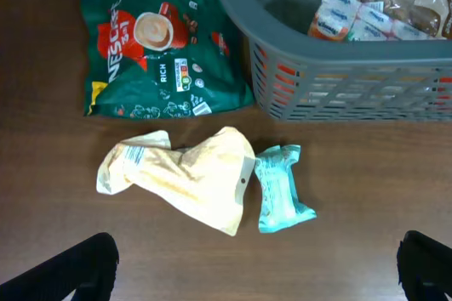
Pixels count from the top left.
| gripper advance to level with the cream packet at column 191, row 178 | 0.254 metres |
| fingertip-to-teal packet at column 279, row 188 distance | 0.282 metres |
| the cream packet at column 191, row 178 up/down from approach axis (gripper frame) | 0.131 metres down |
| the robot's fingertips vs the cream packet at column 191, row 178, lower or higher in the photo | lower |
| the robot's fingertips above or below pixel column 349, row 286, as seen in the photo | above |
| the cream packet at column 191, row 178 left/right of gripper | left |
